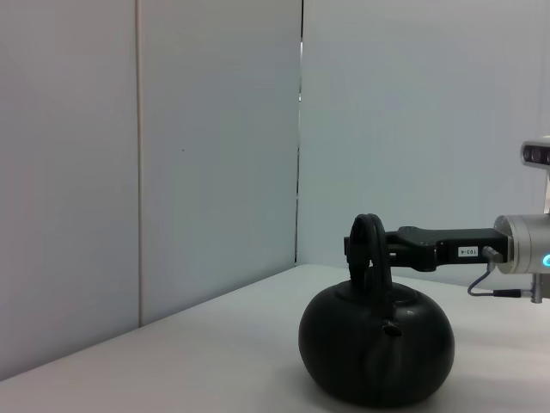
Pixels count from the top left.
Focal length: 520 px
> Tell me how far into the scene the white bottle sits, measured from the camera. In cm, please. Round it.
I can't find the white bottle in this picture.
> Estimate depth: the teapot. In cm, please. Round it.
approximately 41 centimeters
